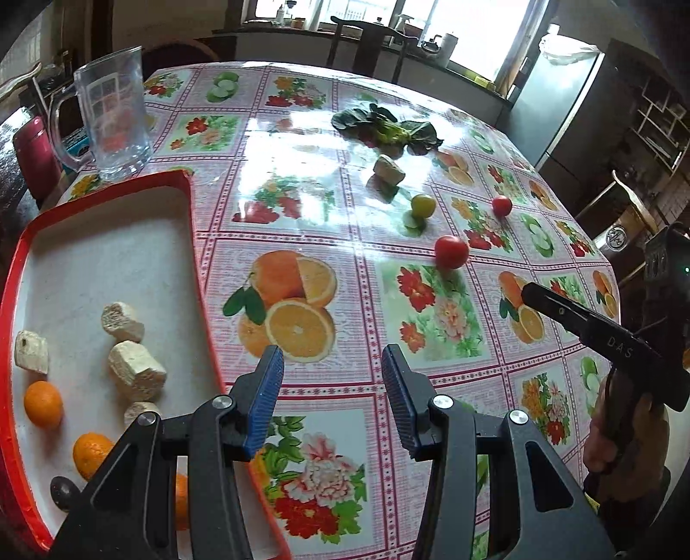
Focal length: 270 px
Looking at the picture, what's the actual width of the orange fruit @ [302, 329]?
a: 5 cm b: 10 cm

a: 5 cm

Measure the pale chunk @ [140, 376] to the orange fruit @ [302, 329], straight line.
a: 11 cm b: 17 cm

a: 11 cm

